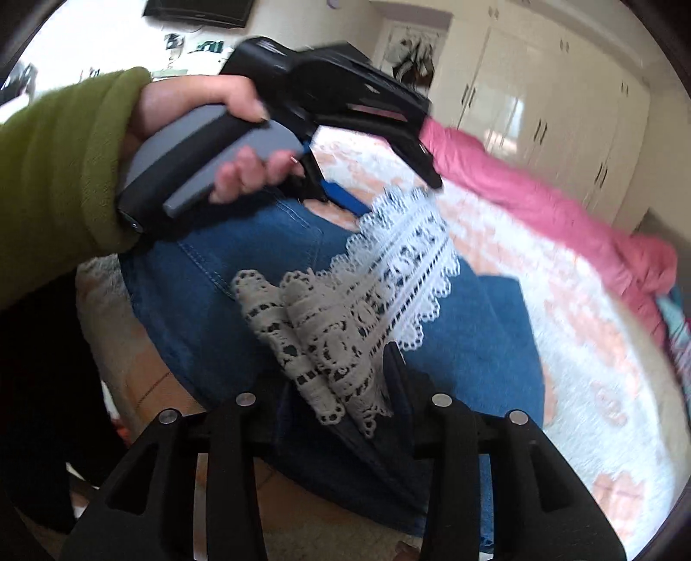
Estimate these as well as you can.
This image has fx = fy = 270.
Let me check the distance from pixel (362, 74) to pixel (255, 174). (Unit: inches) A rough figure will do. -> I'd say 3 in.
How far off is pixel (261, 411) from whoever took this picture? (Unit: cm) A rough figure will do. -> 7 cm.
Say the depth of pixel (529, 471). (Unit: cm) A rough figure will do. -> 4 cm from the camera.
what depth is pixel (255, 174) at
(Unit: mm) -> Roughly 132 mm from the viewpoint.
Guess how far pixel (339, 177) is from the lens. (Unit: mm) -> It's roughly 393 mm from the lens.
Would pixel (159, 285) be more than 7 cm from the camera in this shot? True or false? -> True.
